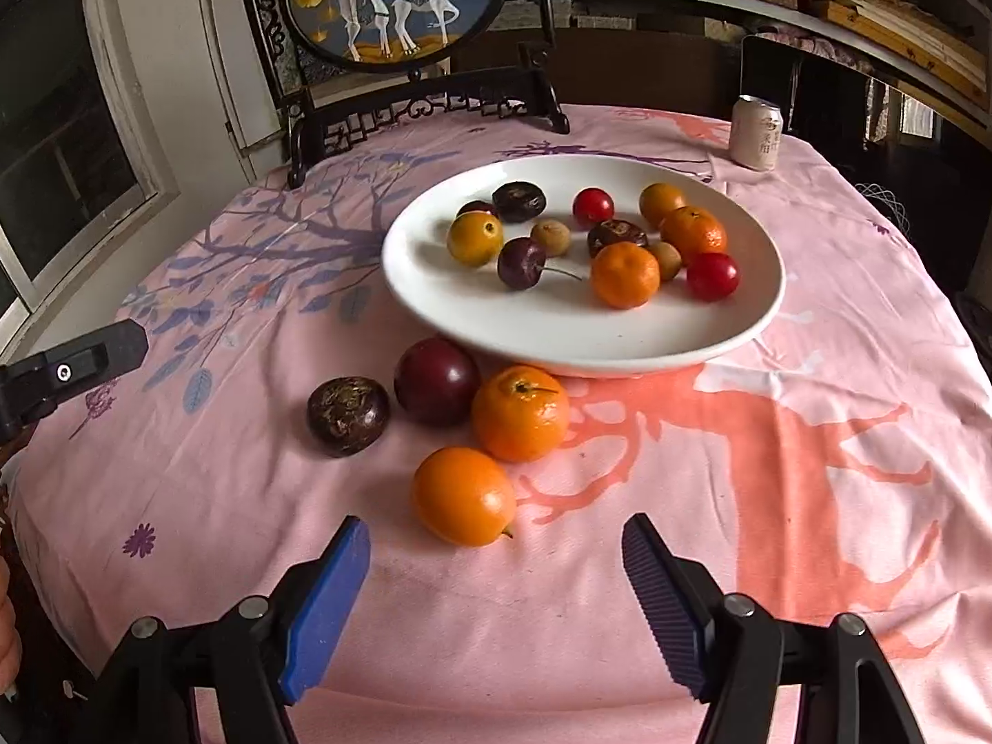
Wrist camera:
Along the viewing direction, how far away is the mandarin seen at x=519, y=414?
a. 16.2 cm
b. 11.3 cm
a
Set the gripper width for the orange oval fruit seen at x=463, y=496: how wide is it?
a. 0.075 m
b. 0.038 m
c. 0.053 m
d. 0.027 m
b
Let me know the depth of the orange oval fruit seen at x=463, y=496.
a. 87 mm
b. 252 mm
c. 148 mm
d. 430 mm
c
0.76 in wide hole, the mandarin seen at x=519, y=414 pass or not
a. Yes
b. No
b
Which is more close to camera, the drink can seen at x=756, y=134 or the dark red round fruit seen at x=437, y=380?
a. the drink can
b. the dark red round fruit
b
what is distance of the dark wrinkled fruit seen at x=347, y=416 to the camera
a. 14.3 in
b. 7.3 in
b
